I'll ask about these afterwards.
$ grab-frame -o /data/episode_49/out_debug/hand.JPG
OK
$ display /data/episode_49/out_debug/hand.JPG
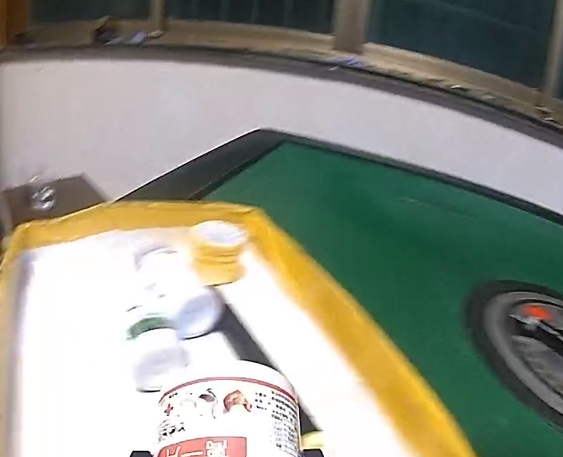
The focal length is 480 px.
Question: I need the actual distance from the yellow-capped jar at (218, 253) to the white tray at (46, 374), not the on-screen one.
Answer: Somewhere around 14.0 centimetres.

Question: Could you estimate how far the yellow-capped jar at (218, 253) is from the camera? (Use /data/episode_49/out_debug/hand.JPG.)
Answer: It's about 31.8 centimetres away.

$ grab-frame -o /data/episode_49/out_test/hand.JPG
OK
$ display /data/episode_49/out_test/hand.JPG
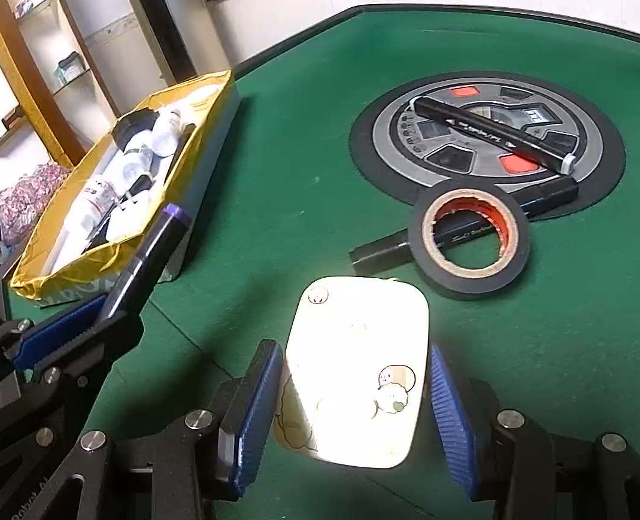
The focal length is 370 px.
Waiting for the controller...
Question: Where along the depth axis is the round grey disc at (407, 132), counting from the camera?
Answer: The round grey disc at (407, 132) sits about 27.1 centimetres away.

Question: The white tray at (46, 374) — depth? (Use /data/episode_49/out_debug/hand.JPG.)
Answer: Roughly 21.5 centimetres from the viewpoint.

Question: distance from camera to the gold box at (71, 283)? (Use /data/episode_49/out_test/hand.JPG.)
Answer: The camera is 23.0 centimetres from the gold box at (71, 283).

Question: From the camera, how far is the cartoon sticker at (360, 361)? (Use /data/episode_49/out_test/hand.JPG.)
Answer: Depth: 10.7 centimetres.

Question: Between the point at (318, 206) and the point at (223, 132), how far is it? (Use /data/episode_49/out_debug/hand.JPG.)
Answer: That's roughly 98.8 centimetres.

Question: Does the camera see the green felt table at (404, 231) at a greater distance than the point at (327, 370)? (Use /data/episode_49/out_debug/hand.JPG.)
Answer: Yes

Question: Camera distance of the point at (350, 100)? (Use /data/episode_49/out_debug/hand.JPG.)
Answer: Roughly 131.5 centimetres from the viewpoint.

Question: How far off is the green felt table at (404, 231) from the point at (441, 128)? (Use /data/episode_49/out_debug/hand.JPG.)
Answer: Roughly 89.3 centimetres in a straight line.

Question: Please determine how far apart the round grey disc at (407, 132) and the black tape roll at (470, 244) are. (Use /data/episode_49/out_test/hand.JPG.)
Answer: It's about 12.6 centimetres.

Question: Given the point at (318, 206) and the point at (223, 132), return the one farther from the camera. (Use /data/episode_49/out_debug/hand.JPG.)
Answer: The farther one is the point at (223, 132).

